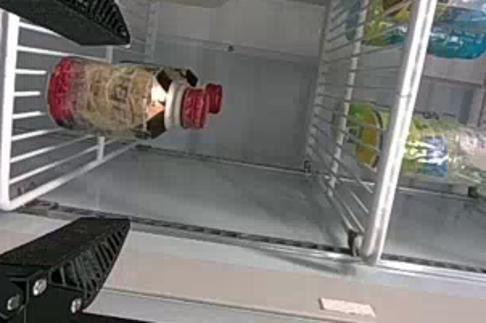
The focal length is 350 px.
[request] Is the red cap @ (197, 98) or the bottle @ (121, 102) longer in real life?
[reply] the bottle
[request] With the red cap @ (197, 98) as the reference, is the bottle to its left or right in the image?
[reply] left
